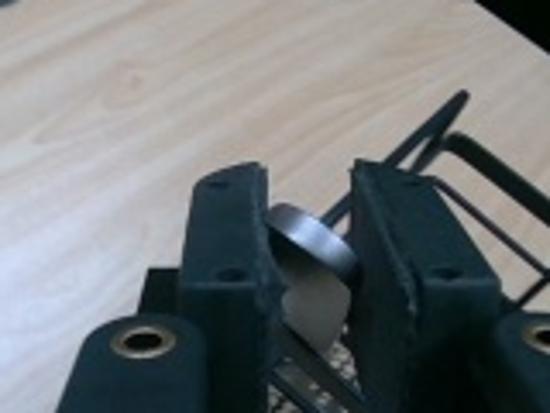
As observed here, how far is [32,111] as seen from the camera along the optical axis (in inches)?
13.06

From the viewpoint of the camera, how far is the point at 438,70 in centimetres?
43.7

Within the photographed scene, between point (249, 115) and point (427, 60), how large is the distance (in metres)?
0.130

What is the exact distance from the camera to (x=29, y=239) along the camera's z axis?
0.292 meters

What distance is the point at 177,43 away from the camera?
38.8 cm

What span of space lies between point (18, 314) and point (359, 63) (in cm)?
23.7

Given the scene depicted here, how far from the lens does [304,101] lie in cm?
38.7

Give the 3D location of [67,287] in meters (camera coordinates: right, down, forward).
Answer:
(-0.080, 0.031, 0.283)

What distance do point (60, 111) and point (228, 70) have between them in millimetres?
92

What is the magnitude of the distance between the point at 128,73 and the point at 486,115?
19.9 centimetres

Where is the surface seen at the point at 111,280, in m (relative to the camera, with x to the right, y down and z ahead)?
(-0.064, 0.029, 0.290)

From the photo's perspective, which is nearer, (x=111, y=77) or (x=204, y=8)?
(x=111, y=77)

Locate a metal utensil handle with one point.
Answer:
(311,259)

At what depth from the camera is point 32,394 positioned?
25.4 cm

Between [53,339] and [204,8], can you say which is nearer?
[53,339]

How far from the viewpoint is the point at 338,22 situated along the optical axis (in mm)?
439

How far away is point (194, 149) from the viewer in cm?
34.6
